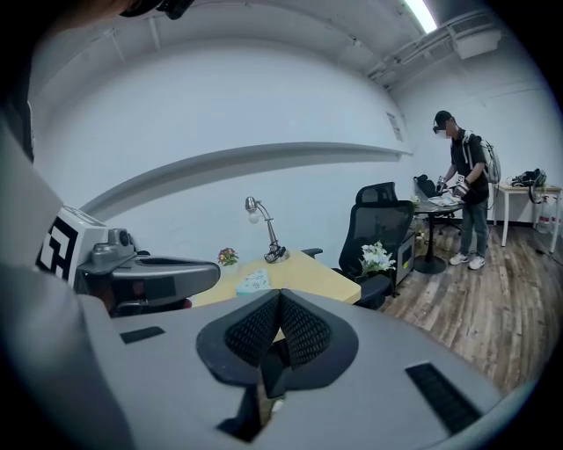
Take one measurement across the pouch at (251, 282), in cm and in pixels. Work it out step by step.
Physical size ≈ 12.9 cm
Endpoints: (235, 287), (269, 278)
Apparent size = √((269 - 235)² + (287 - 278)²) = 35 px
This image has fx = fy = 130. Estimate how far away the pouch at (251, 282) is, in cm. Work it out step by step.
Distance = focal length × physical size / apparent size = 130 × 12.9 / 35 = 47.9 cm
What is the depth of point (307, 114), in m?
0.994
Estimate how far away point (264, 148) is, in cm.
94.2
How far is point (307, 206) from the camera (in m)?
1.184
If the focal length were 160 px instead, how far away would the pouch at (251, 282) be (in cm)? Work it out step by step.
Distance = focal length × physical size / apparent size = 160 × 12.9 / 35 = 59.0 cm
